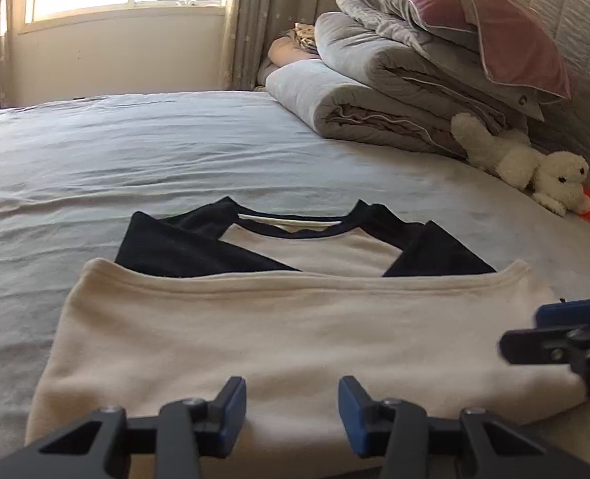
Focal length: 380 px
the bed near (42, 166) distance from lens ... 50.2 cm
distance the shirt near (295, 323) to the plush toy near (544, 171) ... 65.8 cm
viewer distance to the shirt near (295, 323) ... 22.4 cm
